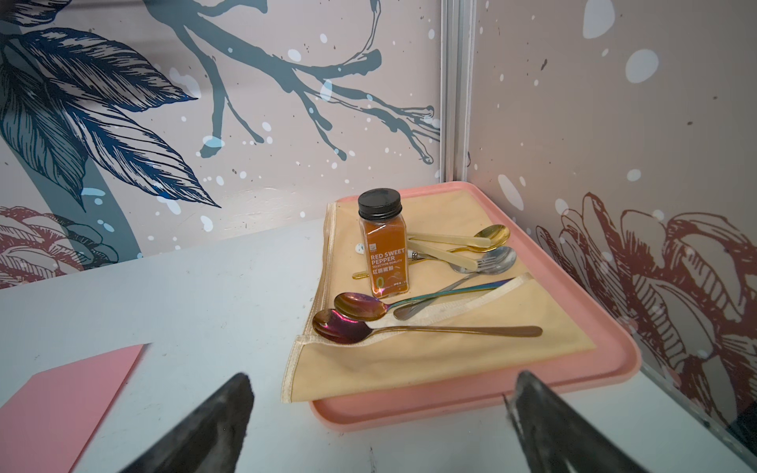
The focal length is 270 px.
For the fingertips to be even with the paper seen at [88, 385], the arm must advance 9.9 cm.
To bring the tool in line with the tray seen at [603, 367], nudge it right.
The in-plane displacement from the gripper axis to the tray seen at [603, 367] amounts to 17.0 cm to the right and 9.3 cm down.
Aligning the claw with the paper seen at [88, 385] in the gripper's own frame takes 27.9 cm to the left and 14.2 cm down.
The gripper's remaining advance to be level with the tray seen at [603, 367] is 8.3 cm.
